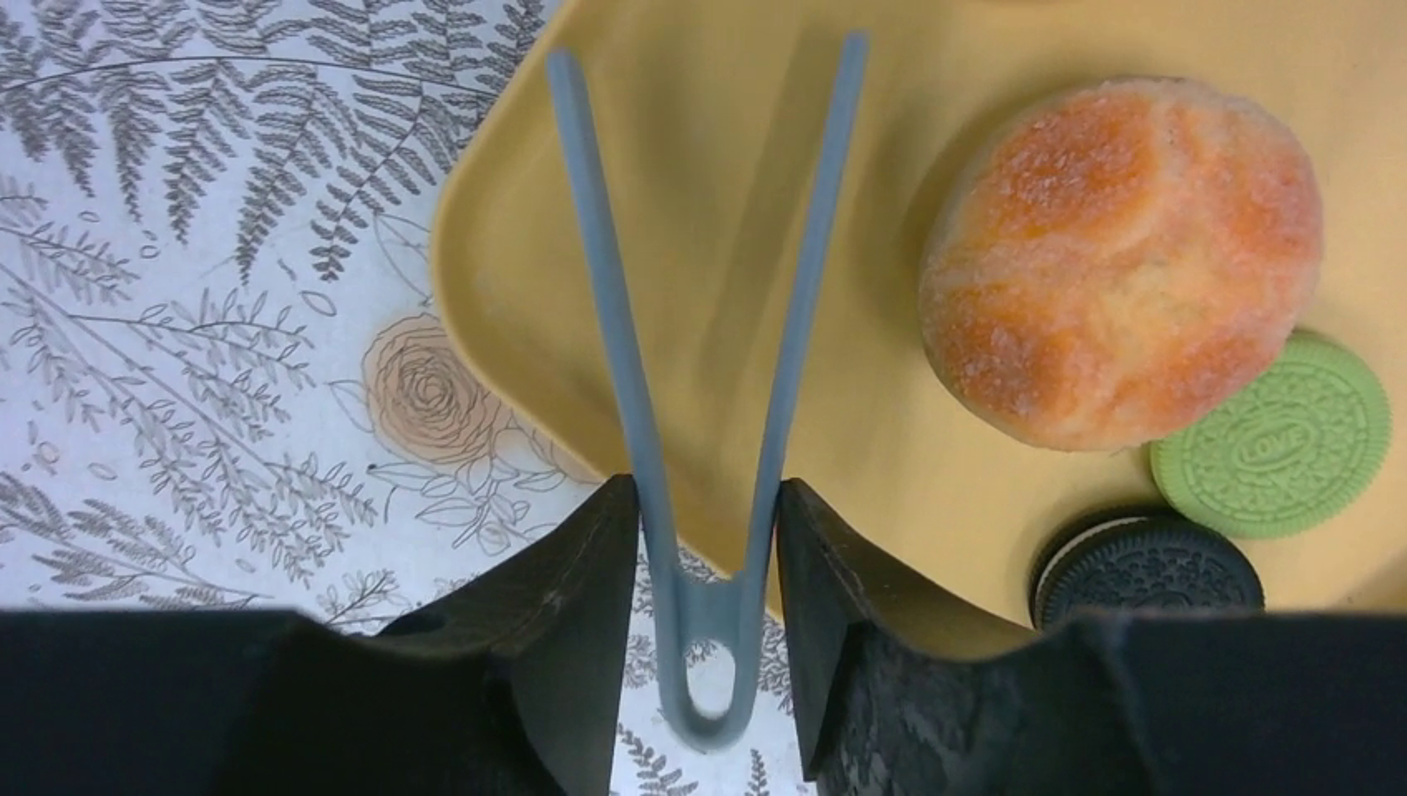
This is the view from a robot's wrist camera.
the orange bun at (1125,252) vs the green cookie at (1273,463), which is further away The green cookie is more distant.
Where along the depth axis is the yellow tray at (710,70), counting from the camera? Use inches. About 5.8 inches.
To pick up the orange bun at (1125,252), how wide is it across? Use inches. 2.4 inches wide.
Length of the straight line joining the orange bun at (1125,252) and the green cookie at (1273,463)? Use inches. Around 2.8 inches.
